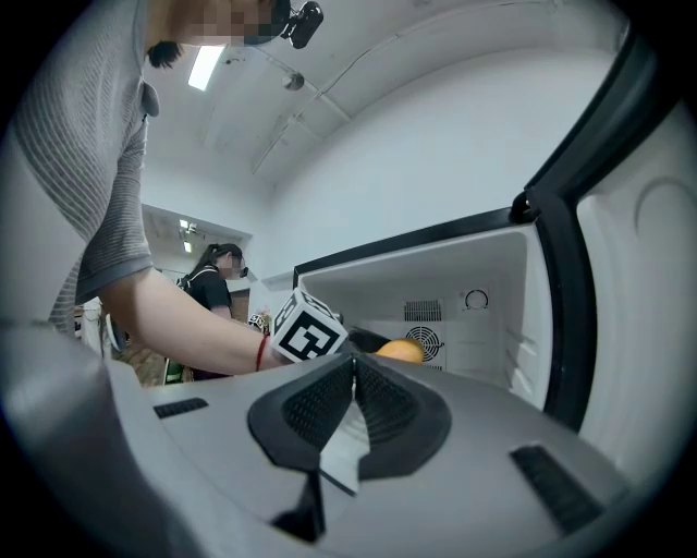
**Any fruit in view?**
Yes.

